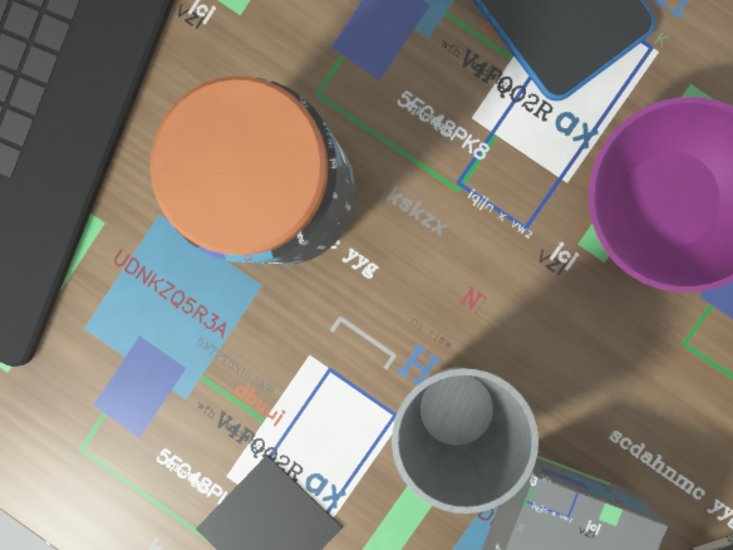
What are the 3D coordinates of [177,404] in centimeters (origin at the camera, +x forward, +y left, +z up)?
(53.8, 10.9, -7.5)

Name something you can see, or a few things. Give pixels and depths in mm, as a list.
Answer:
- jar [251,173]: 389 mm
- cup [465,441]: 525 mm
- tile [269,528]: 533 mm
- bowl [688,194]: 517 mm

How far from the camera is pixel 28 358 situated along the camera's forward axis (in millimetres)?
534

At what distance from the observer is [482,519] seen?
52.8 cm

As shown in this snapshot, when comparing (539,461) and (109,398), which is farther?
(109,398)

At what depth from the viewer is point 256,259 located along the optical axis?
40.9 centimetres

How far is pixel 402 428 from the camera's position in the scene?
0.441 meters

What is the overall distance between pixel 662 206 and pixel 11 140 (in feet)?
1.194

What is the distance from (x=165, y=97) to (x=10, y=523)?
97.8cm

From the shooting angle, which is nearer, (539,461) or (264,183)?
(264,183)

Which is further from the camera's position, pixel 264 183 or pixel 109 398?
pixel 109 398

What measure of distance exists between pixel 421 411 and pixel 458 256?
89mm

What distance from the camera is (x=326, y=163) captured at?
0.396 metres

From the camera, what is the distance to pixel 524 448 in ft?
1.434

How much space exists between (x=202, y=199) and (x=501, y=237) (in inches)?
7.81

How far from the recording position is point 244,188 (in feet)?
1.279

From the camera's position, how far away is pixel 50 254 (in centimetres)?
53.0

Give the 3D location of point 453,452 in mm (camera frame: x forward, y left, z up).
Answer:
(510, -48, -97)
